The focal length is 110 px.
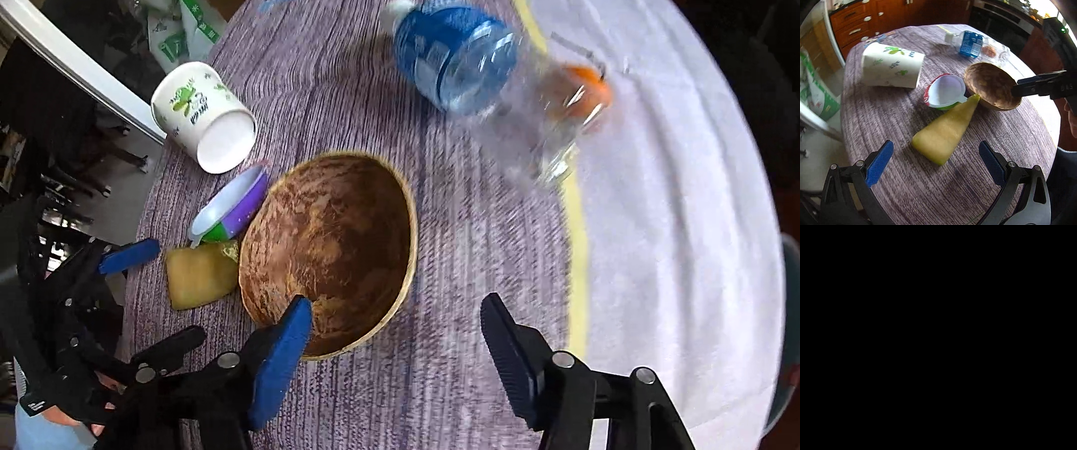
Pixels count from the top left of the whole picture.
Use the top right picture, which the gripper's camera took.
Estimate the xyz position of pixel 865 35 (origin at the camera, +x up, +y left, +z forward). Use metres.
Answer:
(0.810, 0.737, 0.712)

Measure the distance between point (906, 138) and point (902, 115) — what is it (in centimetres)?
3.3

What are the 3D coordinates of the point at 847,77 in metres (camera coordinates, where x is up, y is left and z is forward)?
(0.079, 0.196, 0.167)

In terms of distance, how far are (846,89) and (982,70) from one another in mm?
266

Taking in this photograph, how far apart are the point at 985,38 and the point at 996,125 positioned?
199mm

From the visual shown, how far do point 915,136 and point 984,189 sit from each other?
4.51 inches

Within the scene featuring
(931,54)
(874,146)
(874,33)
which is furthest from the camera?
(874,33)

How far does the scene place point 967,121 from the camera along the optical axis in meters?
0.133

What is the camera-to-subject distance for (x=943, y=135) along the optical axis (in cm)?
11.9

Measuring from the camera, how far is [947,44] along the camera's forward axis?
24.2 cm

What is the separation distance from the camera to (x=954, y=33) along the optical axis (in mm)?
201

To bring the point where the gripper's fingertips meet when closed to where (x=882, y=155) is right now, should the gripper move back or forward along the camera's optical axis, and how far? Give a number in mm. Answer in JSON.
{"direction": "back", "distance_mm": 47}

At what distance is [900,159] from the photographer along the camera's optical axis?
0.374 ft

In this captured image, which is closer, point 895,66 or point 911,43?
point 895,66

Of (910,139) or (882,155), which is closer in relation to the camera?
(882,155)

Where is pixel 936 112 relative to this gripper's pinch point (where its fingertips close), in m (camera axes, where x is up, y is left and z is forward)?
(0.035, -0.002, 0.017)

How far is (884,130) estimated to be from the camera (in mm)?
128

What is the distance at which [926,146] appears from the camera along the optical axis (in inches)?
4.32

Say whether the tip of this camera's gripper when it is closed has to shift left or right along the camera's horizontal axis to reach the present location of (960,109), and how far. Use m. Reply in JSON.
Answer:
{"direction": "right", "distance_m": 0.032}

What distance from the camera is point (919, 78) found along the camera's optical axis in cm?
17.6

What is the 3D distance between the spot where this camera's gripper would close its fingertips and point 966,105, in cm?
5.9

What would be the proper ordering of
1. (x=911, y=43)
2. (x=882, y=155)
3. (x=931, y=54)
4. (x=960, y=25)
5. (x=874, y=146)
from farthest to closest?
(x=960, y=25)
(x=911, y=43)
(x=931, y=54)
(x=874, y=146)
(x=882, y=155)

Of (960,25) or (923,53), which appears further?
(960,25)

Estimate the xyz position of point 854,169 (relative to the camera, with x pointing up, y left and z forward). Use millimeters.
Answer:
(-42, 60, 53)

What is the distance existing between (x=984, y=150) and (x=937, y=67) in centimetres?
16.4

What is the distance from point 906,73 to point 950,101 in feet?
0.217

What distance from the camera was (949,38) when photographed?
20.6 centimetres
